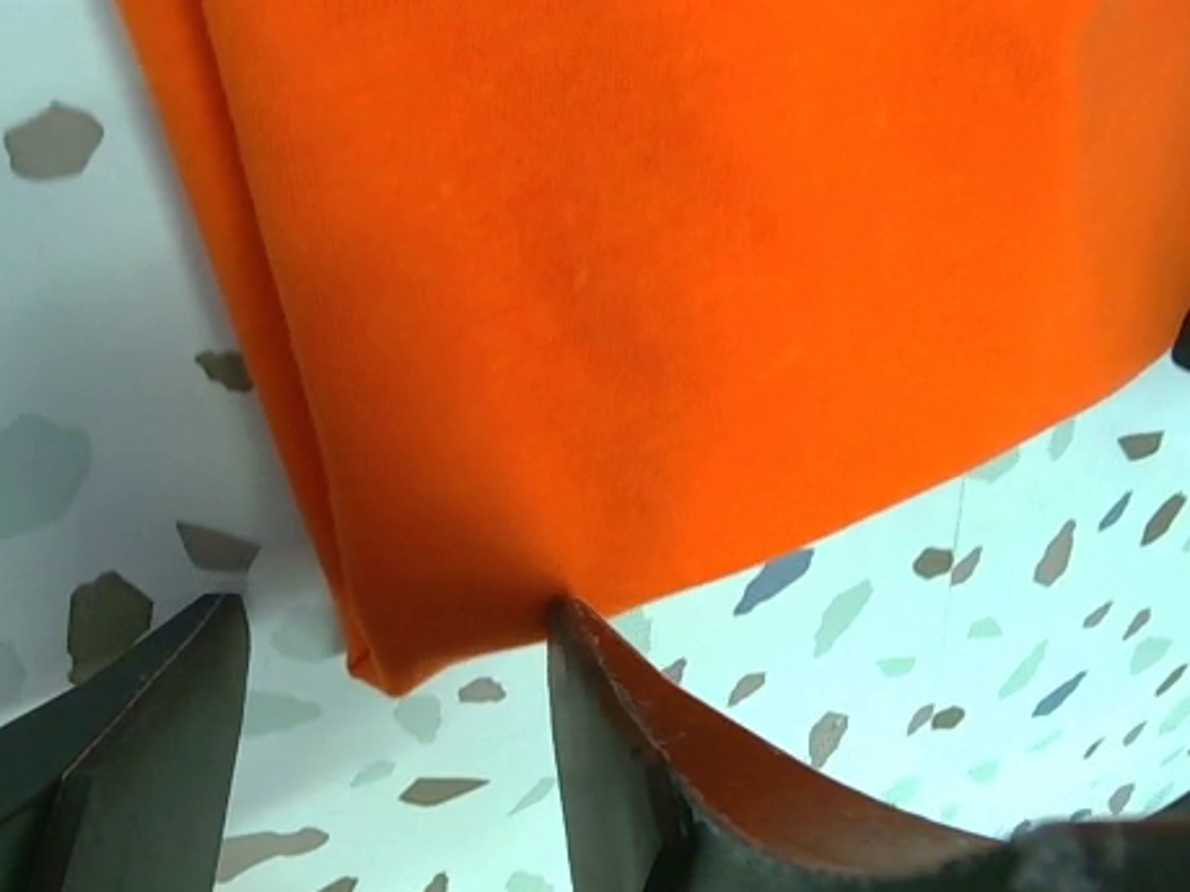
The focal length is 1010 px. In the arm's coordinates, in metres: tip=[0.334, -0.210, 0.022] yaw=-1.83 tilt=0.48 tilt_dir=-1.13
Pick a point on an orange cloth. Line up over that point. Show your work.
Orange cloth: at (677, 185)
Going straight down, the gripper lands at: (390, 607)
Error right in the picture ~ 0.040 m
Error up in the picture ~ 0.059 m
Picture right, in the arm's axes = (cos(yaw), sin(yaw)) = (cos(-1.83), sin(-1.83)) = (-0.256, -0.967)
Picture up, in the arm's axes = (-sin(yaw), cos(yaw)) = (0.967, -0.256)
Move = error right * picture right + error up * picture up = 0.040 * (-0.256, -0.967) + 0.059 * (0.967, -0.256) = (0.047, -0.054) m
Goal = tip + move = (0.334, -0.210) + (0.047, -0.054) = (0.381, -0.264) m
Length of the move = sqrt(0.047**2 + (-0.054)**2) = 0.072 m
Lined up before the move (within 0.02 m)? 0.072 >= 0.02, so no
